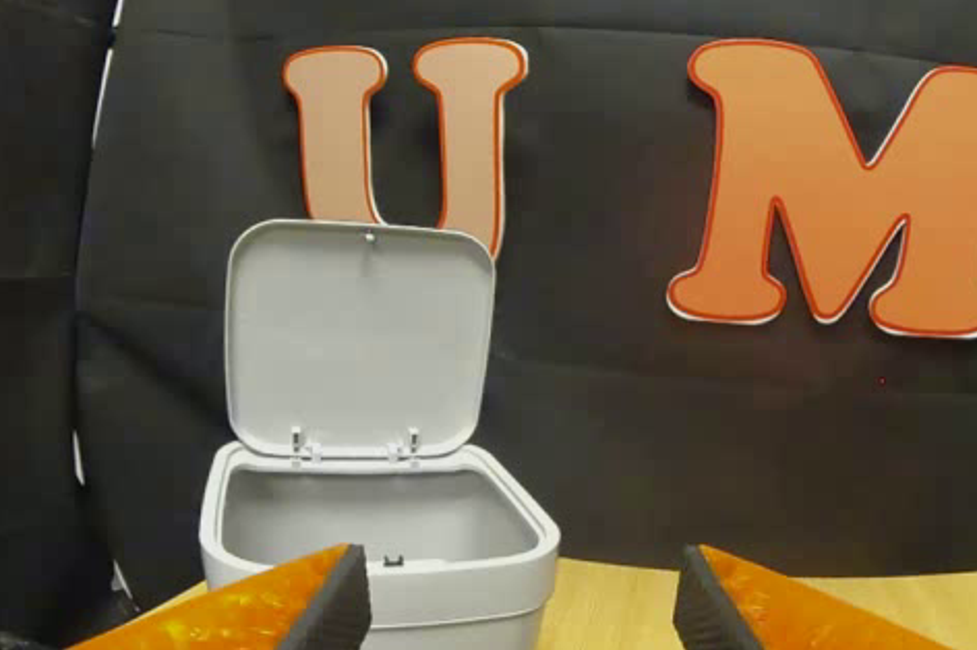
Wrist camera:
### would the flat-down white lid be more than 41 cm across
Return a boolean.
False

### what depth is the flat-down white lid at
Looking through the camera, the flat-down white lid is about 49.7 cm away.

